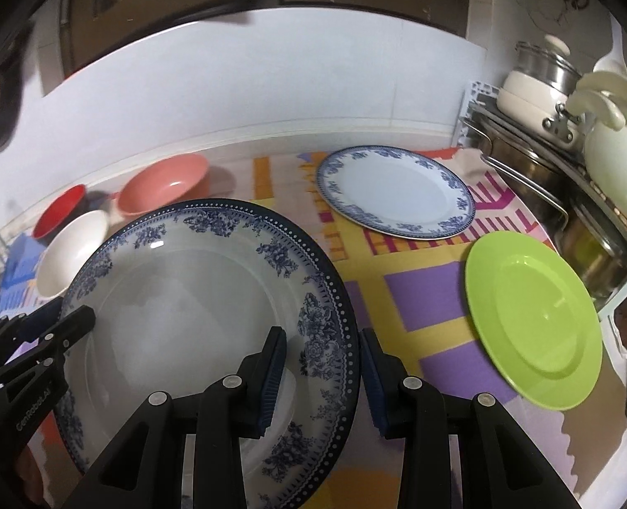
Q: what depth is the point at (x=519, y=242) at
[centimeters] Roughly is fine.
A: 23
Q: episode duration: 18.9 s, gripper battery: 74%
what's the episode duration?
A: The episode duration is 18.9 s.
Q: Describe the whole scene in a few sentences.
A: A gripper holds a large plate with a dark blue floral rim over a surface covered with a colorful patterned cloth. A smaller blue-rimmed plate and a bright green plate lie on the cloth, with some bowls at the left. Metal pots and other cookware sit on a rack at the right, and a white wall is behind.
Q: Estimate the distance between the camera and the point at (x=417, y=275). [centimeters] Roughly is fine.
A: 22
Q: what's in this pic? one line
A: A black gripper at a large blue-and-white floral plate, with other plates, bowls and cookware around it in what looks like a kitchen.
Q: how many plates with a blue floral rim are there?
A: There are two plates with a blue floral rim.
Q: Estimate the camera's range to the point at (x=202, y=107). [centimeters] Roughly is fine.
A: 29
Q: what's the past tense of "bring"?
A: Brought
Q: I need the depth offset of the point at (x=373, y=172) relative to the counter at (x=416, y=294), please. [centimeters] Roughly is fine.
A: 13
